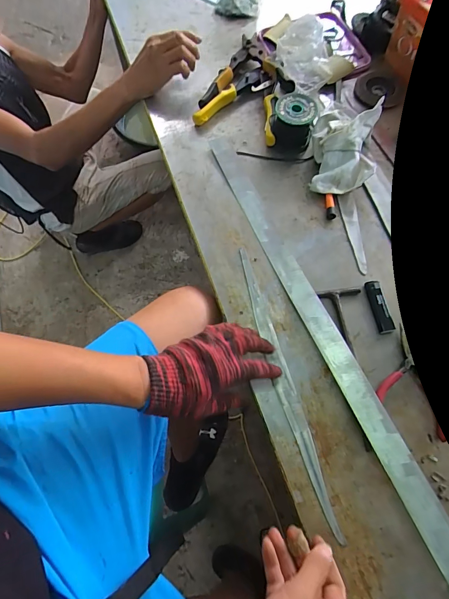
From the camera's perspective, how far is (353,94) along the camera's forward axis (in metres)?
0.697

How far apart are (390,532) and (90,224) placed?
3.877 ft

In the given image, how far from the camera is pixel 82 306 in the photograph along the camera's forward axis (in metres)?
1.362

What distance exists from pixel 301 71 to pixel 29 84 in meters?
0.873

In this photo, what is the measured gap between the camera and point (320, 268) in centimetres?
55.4

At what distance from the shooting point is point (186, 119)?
2.215ft

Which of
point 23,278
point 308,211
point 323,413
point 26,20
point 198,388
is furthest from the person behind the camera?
point 26,20

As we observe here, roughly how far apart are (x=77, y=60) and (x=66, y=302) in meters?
0.829

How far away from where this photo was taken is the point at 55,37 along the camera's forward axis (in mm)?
1913

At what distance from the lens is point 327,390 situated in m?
0.485

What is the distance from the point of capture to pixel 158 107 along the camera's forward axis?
703 millimetres

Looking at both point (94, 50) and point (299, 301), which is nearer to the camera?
point (299, 301)

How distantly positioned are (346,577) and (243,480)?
757mm

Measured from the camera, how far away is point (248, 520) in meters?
1.066

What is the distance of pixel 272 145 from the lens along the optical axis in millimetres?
641

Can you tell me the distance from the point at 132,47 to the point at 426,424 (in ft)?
2.999

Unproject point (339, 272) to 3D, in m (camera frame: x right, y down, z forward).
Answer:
(0.180, -0.042, 0.549)

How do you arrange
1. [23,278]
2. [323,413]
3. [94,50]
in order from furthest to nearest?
1. [23,278]
2. [94,50]
3. [323,413]

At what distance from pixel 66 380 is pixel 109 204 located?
0.974 metres

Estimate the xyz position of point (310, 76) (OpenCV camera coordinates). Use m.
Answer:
(0.169, -0.437, 0.690)

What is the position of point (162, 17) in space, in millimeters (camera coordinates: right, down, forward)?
(-139, -630, 788)

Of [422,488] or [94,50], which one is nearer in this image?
[422,488]

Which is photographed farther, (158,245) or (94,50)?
(158,245)
